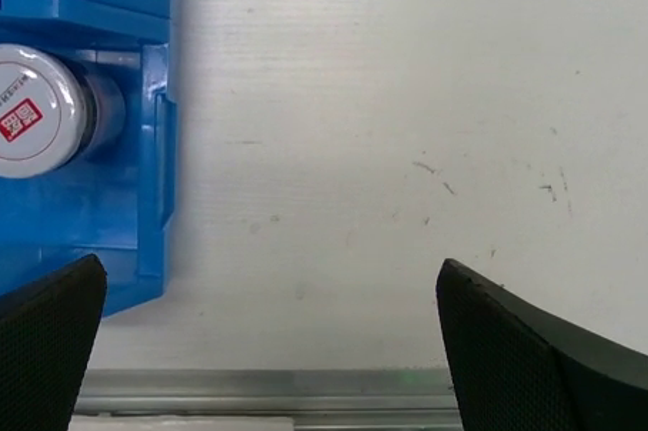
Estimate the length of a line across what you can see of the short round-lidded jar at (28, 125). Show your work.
Actual span ≈ 5.9 cm
Edge pixels: (13, 177), (51, 54)
Span in the image = √((51 − 13)² + (177 − 54)²) = 129 px
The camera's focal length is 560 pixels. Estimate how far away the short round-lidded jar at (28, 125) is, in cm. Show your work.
Depth = focal length × actual span ÷ span in the image = 560 × 5.9 ÷ 129 = 25.6 cm
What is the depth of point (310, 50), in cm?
34.8
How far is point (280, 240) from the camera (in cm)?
37.0
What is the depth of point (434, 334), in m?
0.39
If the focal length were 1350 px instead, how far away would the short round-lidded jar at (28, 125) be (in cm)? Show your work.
Depth = focal length × actual span ÷ span in the image = 1350 × 5.9 ÷ 129 = 61.7 cm
